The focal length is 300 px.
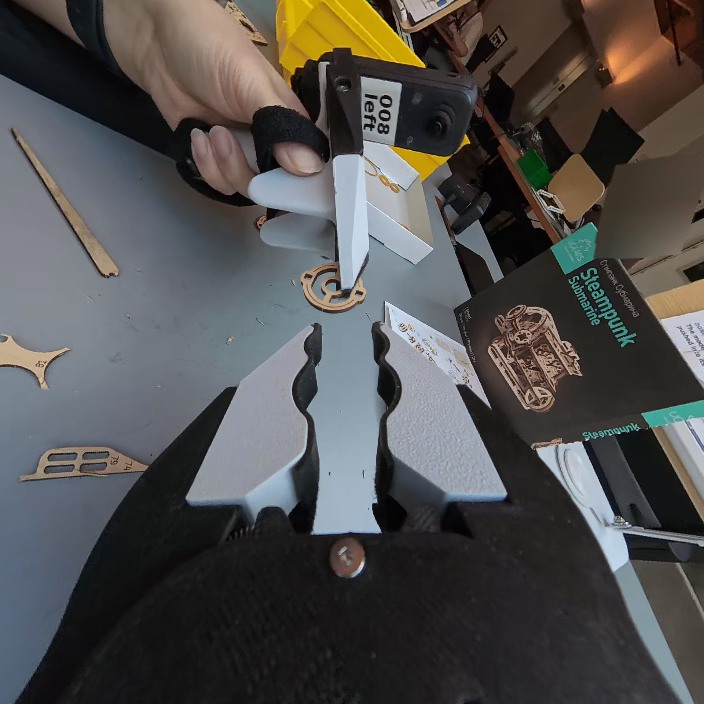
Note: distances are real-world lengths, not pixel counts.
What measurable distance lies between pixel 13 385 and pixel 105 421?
3.7cm

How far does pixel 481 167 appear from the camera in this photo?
2319 millimetres

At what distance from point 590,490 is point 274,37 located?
813 mm

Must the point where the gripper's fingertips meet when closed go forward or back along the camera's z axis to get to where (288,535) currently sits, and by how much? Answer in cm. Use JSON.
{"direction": "back", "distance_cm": 10.0}

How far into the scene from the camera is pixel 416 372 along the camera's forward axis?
0.328ft

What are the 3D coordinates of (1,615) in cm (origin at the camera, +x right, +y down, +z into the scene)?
(-12.4, 9.3, 10.5)

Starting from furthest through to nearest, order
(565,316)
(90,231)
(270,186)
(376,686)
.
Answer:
1. (565,316)
2. (90,231)
3. (270,186)
4. (376,686)

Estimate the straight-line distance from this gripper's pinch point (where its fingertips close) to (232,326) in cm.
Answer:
9.7

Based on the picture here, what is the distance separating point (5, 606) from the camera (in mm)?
106

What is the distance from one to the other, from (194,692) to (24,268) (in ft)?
0.669

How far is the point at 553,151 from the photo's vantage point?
107.58 inches

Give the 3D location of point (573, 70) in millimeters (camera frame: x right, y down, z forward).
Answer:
(3243, -4118, 4322)

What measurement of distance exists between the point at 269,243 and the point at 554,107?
256.30 inches

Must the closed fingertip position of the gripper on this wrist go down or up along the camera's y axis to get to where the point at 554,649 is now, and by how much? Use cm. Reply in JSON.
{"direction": "down", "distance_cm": 5.4}

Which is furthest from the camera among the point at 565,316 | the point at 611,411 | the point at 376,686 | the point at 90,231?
the point at 565,316

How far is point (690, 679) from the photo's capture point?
1917 millimetres

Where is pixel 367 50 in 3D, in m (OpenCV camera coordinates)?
(0.019, -0.365, 0.357)

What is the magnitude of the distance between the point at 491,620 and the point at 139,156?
31.0 centimetres

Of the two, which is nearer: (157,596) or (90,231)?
(157,596)

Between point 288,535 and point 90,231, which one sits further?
point 90,231

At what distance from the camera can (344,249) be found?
137mm

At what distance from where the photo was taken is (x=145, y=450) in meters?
0.148

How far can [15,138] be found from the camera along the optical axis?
173 mm

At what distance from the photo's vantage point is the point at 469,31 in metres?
3.291

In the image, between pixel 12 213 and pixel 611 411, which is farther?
pixel 611 411

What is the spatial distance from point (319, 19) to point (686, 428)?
0.562 metres

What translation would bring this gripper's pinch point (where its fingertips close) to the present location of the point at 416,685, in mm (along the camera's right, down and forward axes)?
(10, 56, -115)
